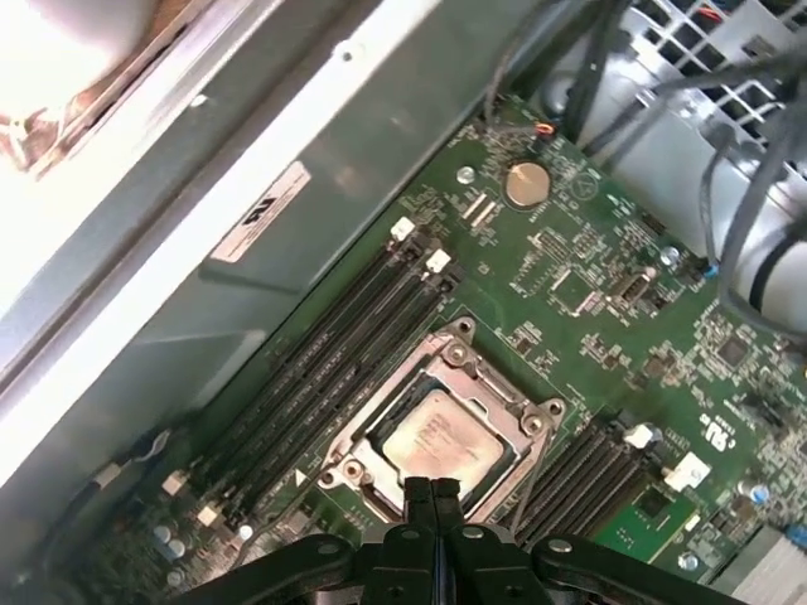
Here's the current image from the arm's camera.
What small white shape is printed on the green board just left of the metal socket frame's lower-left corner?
a solid triangle
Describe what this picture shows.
A black gripper reaches over the green circuit board of an opened computer with a grey metal case.
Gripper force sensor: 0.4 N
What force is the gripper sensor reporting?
0.4 N
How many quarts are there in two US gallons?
There are 8 quarts in two US gallons.
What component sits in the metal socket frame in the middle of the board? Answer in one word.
Processor
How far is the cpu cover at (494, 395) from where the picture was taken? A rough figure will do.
0.22 m
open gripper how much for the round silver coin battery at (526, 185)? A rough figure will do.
0.02 m
